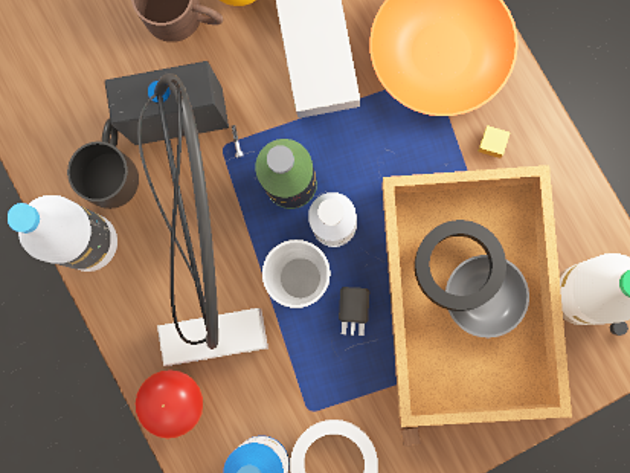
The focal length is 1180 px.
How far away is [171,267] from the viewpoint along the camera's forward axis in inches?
48.96

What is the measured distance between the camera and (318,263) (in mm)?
1464

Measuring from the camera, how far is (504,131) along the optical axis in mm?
1475

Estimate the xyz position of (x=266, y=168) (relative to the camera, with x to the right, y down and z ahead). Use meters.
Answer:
(-0.056, -0.078, 1.341)

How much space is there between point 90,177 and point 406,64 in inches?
17.08

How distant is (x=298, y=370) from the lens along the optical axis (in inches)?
58.59

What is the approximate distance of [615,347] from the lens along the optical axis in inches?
58.09

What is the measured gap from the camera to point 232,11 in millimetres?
1534

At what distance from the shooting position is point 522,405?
1.470 m

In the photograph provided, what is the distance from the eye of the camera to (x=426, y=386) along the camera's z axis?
147.7 cm

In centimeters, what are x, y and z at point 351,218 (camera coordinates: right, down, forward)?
(4.3, -2.1, 138.7)

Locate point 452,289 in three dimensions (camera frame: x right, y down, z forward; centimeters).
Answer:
(17.1, 6.5, 147.0)

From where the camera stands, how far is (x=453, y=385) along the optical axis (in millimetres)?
1476
